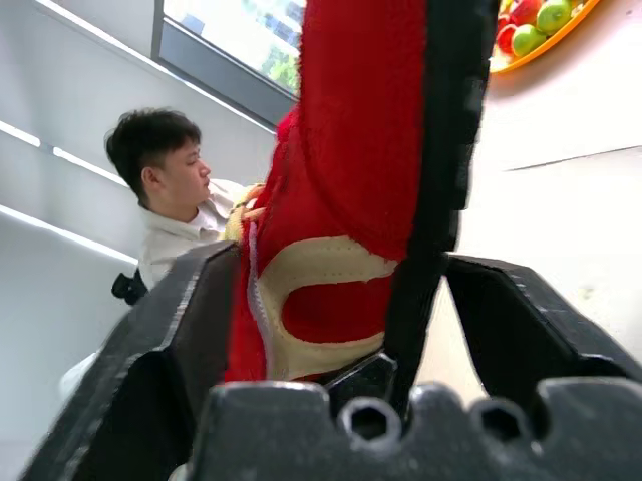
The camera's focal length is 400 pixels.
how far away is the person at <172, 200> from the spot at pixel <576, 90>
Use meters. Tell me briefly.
roughly 0.81 m

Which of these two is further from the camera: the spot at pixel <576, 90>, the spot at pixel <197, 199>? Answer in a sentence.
The spot at pixel <197, 199> is deeper.

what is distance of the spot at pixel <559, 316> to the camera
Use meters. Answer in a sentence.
That's 0.07 m.

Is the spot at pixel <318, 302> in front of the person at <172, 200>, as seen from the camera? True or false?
True

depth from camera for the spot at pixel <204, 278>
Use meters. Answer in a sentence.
It's about 0.07 m away.

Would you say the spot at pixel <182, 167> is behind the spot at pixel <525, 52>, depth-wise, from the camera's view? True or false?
True

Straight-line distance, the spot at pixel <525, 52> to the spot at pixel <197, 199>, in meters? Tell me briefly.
0.72 m

